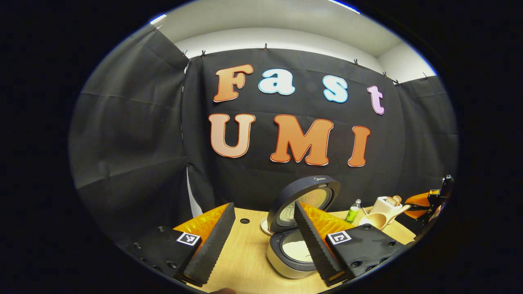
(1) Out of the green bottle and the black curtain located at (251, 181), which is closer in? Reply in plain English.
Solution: Depth-wise, of the green bottle and the black curtain located at (251, 181), the nearer is the green bottle.
